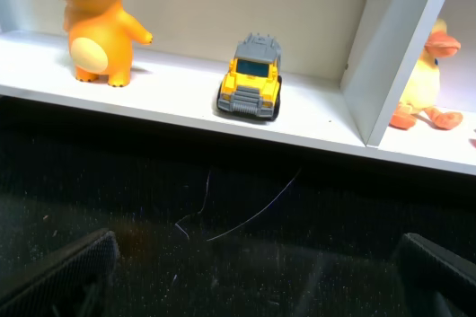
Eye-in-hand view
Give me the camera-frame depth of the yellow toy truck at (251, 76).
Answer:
0.285m
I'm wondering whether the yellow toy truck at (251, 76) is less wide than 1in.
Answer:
no
